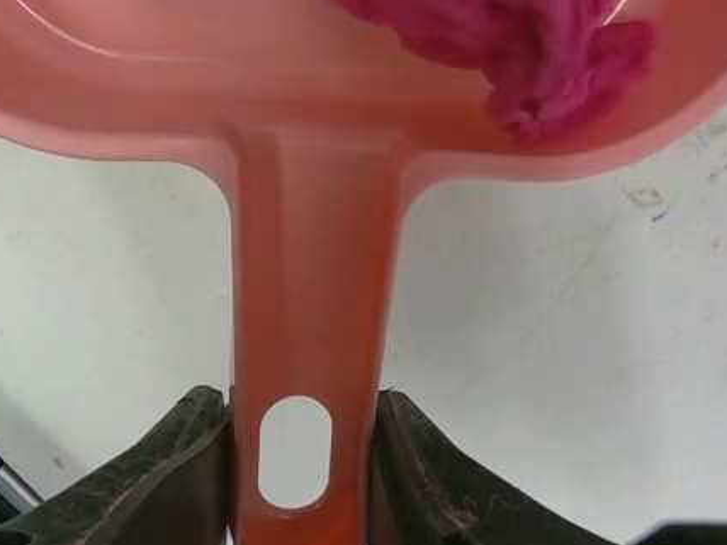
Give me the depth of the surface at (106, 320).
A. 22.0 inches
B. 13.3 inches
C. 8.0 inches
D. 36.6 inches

C.

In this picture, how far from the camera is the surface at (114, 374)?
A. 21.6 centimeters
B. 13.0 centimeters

A.

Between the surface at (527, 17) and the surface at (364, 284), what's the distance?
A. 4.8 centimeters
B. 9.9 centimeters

A.

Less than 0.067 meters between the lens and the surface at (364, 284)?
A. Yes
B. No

B.

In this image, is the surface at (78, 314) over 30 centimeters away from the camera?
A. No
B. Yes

A.

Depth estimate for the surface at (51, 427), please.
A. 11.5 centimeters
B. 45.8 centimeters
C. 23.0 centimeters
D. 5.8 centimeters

C.

